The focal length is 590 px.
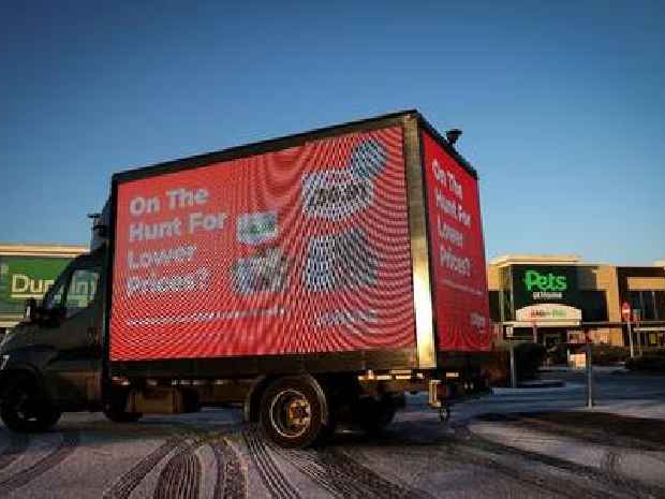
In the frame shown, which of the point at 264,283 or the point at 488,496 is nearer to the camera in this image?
the point at 488,496

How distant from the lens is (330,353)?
272 inches

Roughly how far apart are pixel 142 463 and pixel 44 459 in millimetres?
1273

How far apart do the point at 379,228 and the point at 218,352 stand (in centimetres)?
264

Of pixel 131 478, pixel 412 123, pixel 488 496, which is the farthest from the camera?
pixel 412 123

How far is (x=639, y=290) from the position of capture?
6209 centimetres

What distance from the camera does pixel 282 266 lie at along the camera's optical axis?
24.0 feet

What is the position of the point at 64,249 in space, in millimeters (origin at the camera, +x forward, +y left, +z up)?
(63562, 28841, 7)

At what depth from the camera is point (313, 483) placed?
539 centimetres

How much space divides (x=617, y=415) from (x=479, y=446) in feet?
14.5

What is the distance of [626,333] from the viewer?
60.5m

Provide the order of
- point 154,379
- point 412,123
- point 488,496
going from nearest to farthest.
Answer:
point 488,496
point 412,123
point 154,379

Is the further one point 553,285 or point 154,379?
point 553,285

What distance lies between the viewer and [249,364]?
733 centimetres

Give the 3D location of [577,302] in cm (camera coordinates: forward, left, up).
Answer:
(5919, -2460, -527)

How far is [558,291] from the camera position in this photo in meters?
58.7

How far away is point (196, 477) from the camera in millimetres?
5781

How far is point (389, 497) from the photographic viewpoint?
15.9ft

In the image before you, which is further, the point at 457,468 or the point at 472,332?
the point at 472,332

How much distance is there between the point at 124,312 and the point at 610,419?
315 inches

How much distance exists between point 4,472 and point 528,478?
5290 millimetres

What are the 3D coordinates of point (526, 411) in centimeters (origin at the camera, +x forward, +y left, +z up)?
(1139, -374, -313)

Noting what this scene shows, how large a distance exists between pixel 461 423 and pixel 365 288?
429 centimetres
